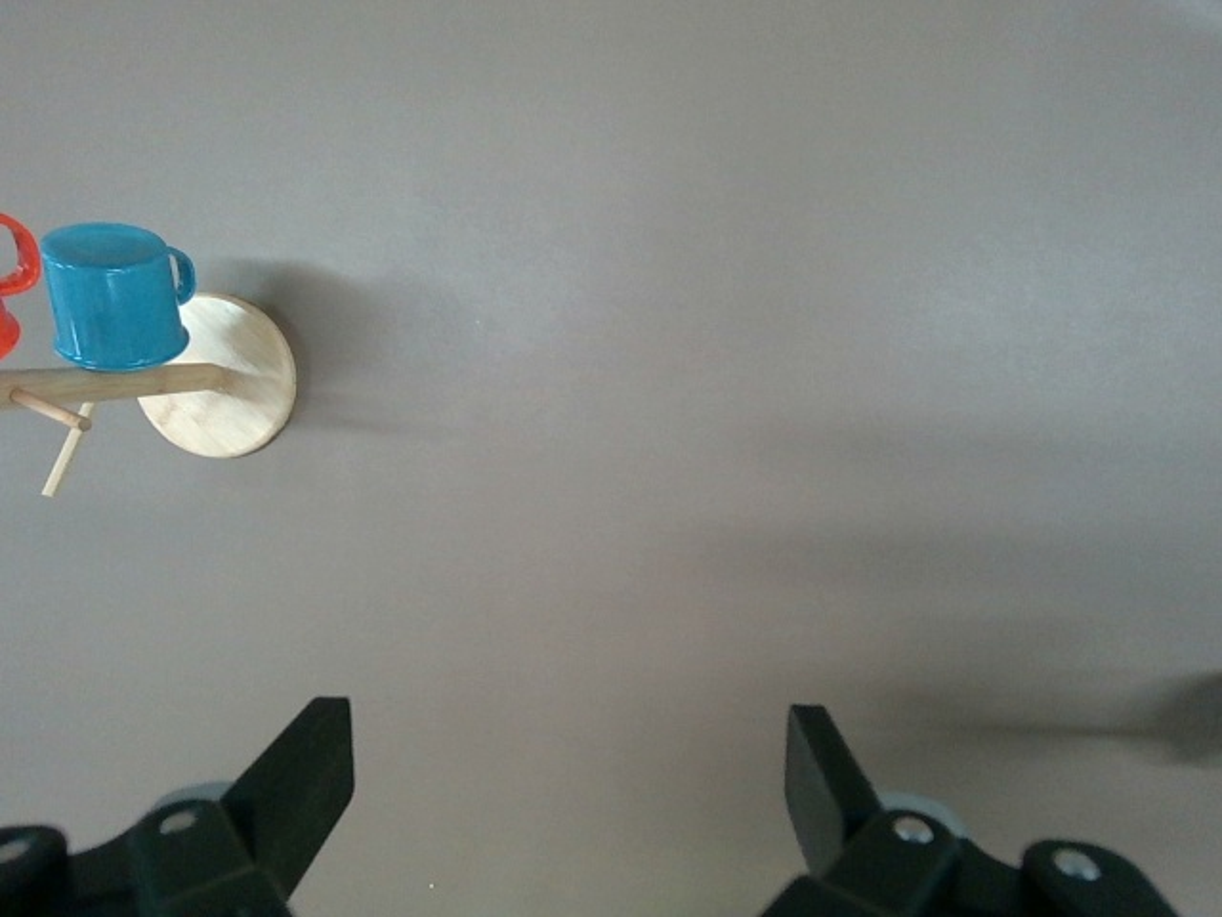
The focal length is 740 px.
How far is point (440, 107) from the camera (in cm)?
55.4
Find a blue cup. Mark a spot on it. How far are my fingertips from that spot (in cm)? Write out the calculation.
Where the fingertips would meet: at (570, 746), depth ≈ 16.4 cm
Blue cup: at (117, 295), depth ≈ 43.3 cm
Ahead = object depth - fingertip depth = 43.3 - 16.4 = 26.9 cm
Right of the fingertips ≈ -28.5 cm
Down from the fingertips ≈ -16.4 cm
Straight-line distance = sqrt(ahead^2 + right^2 + down^2) = sqrt(26.9^2 + (-28.5)^2 + (-16.4)^2) = 42.5 cm
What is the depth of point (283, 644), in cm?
62.3
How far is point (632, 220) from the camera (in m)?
0.561
